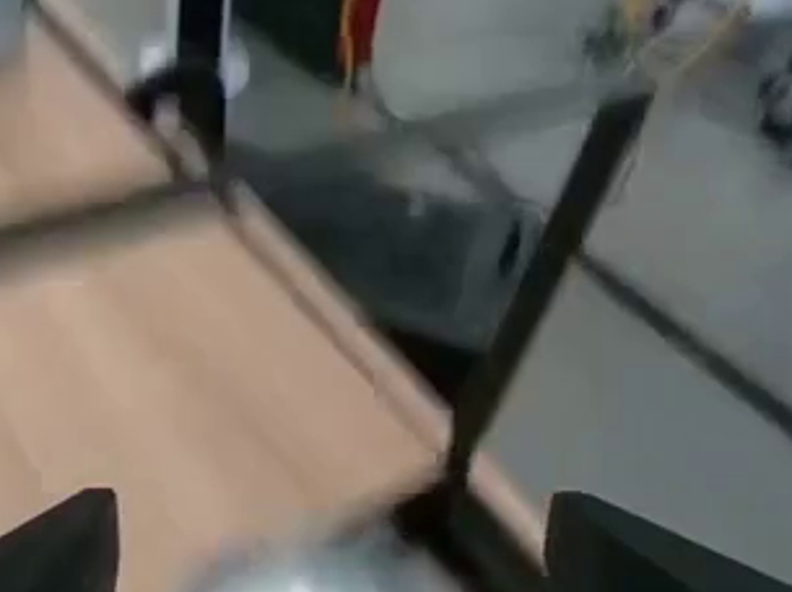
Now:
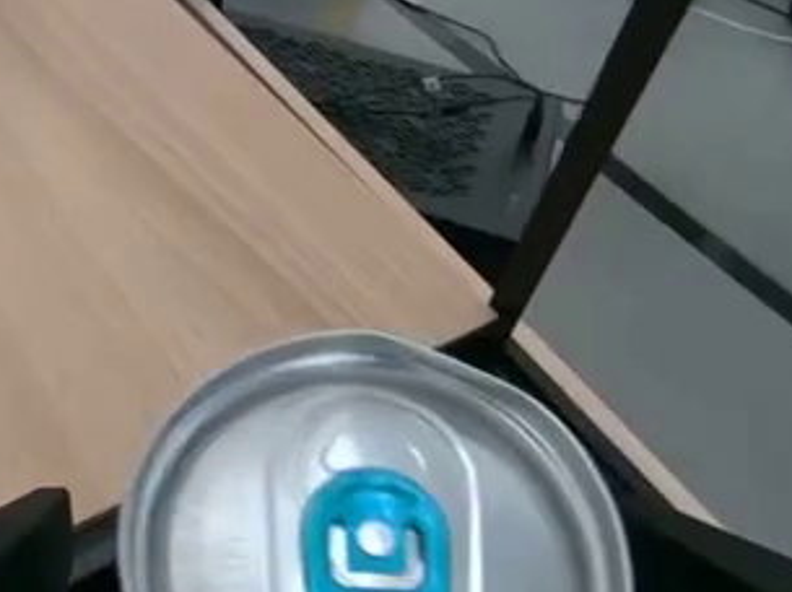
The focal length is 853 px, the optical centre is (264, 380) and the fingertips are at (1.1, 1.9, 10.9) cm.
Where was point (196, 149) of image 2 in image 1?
[192, 311]
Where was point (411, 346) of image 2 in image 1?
[358, 528]
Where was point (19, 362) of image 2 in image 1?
[38, 496]
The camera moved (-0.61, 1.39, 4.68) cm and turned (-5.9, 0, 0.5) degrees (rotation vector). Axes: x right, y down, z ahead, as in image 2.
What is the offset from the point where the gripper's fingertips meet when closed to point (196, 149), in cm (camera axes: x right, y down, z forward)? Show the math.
Match in image 1: (192, 311)
Lens distortion: small
Corrected for the turn = (192, 311) rotated by (5.9, 0, -0.5) degrees = (190, 222)
Disparity in y = 222 - 149 = 73 px
Pixels from centre = 222 - 380 = -158 px
Depth = (focal length * move down - pixels from centre * move ahead) / disparity = (853 * 1.39 - (-158) * 4.68) / 73 = (1185.67 - (-739.44)) / 73 = 1925.11 / 73 = 26.4 cm
Right of the camera = (x - centre x) * depth / focal length = (196 - 264) * 26.4 / 853 = -2.1 cm
Down from the camera = (y - centre y) * depth / focal length = (149 - 380) * 26.4 / 853 = -7.1 cm
From the fingertips = (right, down, depth) - fingertips = (-2.1, -7.1, 26.4) - (1.1, 1.9, 10.9) = (-3.2, -9.0, 15.5) cm
If I closed now, would that point be between the fingertips? no
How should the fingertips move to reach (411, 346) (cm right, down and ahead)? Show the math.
Match in image 1: (358, 528)
Lens distortion: small
Corrected for the turn = (358, 528) rotated by (5.9, 0, -0.5) degrees = (358, 438)
Disparity in y = 438 - 346 = 92 px
Pixels from centre = 438 - 380 = 58 px
Depth = (focal length * move down - pixels from centre * move ahead) / disparity = (853 * 1.39 - 58 * 4.68) / 92 = (1185.67 - 271.44) / 92 = 914.23 / 92 = 9.9 cm
Right of the camera = (x - centre x) * depth / focal length = (411 - 264) * 9.9 / 853 = 1.7 cm
Down from the camera = (y - centre y) * depth / focal length = (346 - 380) * 9.9 / 853 = -0.4 cm
From the fingertips = (right, down, depth) - fingertips = (1.7, -0.4, 9.9) - (1.1, 1.9, 10.9) = (0.6, -2.3, -1.0) cm
If I closed now, would that point be between the fingertips? no
